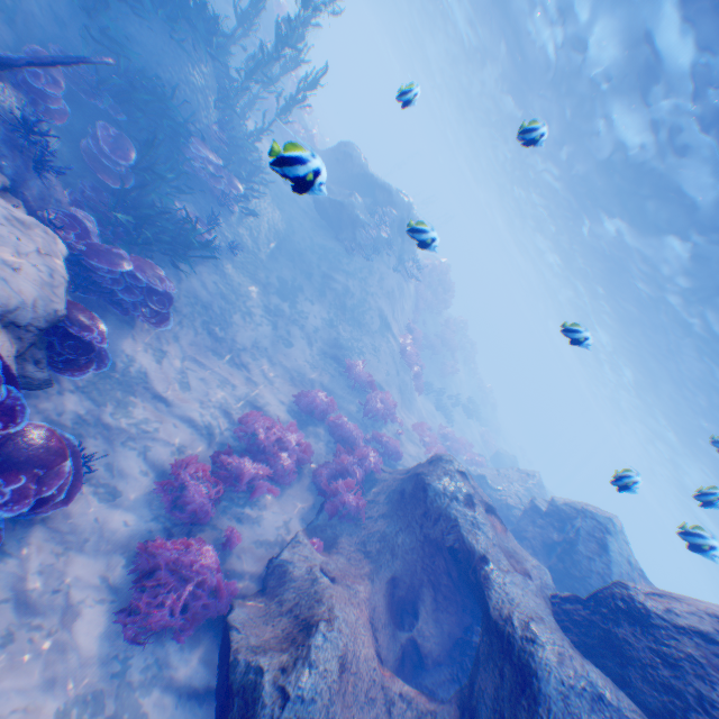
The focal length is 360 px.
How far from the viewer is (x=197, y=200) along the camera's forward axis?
11109 mm

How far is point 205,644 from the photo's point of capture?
5.69 meters

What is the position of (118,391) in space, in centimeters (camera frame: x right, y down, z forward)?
(-491, 65, 733)

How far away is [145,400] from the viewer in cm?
780

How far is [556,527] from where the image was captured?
11414 millimetres

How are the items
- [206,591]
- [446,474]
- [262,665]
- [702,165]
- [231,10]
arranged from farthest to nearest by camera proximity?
1. [231,10]
2. [702,165]
3. [446,474]
4. [206,591]
5. [262,665]

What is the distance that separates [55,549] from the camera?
16.9 ft

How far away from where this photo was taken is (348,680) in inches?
203

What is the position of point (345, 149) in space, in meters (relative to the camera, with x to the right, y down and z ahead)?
(-0.74, -11.07, 19.00)

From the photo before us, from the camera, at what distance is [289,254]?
573 inches

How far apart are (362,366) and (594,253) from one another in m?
18.5

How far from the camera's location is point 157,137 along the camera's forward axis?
31.3 ft

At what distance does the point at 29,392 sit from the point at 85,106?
6787 millimetres

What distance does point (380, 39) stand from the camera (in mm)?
58781

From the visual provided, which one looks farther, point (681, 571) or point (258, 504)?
point (681, 571)

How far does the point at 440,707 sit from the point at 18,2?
14.4 m

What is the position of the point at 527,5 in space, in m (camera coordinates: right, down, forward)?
(7.04, -14.85, 15.06)

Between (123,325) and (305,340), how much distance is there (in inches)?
257

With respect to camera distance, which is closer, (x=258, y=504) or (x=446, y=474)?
(x=258, y=504)

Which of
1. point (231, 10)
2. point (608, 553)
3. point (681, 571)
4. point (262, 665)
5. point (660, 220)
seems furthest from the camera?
point (681, 571)

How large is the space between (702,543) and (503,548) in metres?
3.30

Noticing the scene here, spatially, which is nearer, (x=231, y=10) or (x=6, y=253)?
(x=6, y=253)

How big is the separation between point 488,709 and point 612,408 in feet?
167
